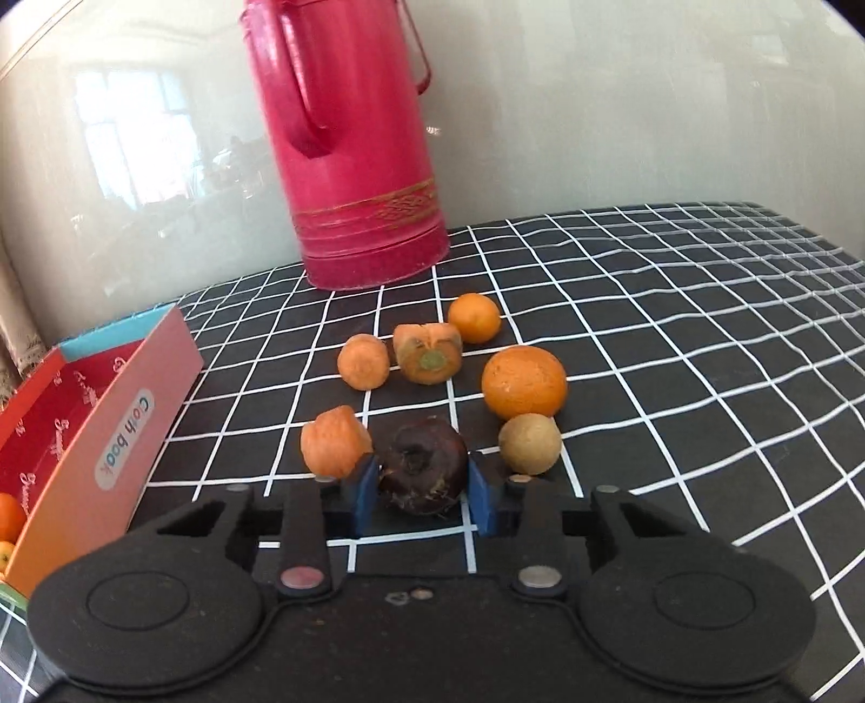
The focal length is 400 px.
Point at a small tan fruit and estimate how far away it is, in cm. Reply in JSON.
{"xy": [529, 443], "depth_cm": 15.3}
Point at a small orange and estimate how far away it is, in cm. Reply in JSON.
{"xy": [475, 318], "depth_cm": 23.1}
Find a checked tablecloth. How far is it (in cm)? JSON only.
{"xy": [676, 335], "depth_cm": 21.5}
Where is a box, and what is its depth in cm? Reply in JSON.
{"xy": [114, 433], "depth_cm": 17.3}
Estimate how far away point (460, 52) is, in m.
0.346
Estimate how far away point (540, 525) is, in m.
0.073
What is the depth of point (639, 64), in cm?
33.9
